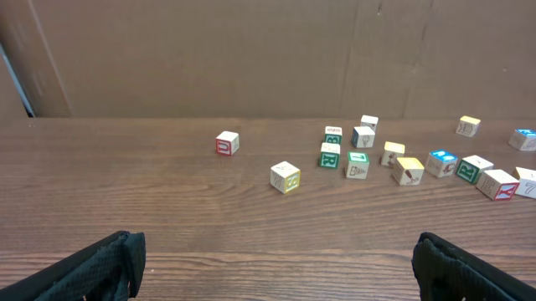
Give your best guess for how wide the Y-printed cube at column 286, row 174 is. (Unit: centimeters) About 4.8 centimeters
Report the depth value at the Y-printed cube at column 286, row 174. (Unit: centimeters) About 37.8 centimeters
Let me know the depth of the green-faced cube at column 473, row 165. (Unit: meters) About 0.402 meters
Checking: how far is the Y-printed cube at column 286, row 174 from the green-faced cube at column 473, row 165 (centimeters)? About 28.3 centimeters
